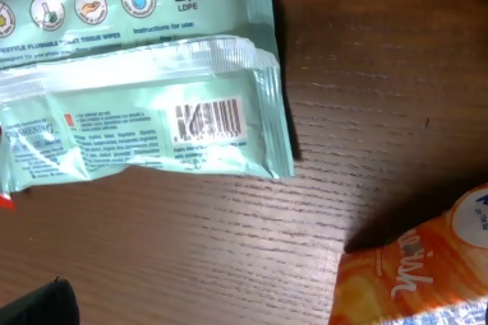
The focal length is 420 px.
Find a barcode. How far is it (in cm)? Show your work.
Position in the image: (206, 121)
Endpoints: (172, 125), (243, 117)
Apparent size = sqrt((243 - 172)^2 + (125 - 117)^2) = 71 px
Physical size ≈ 2.7 cm
Depth = focal length * physical size / apparent size = 420 * 2.7 / 71 = 16.0 cm
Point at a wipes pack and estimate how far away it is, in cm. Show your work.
Position in the image: (171, 105)
Endpoints: (134, 49), (141, 165)
Apparent size = sqrt((141 - 134)^2 + (165 - 49)^2) = 116 px
Physical size ≈ 4.4 cm
Depth = focal length * physical size / apparent size = 420 * 4.4 / 116 = 15.9 cm
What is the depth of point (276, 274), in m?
0.186
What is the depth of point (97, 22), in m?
0.148
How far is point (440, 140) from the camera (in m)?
0.150
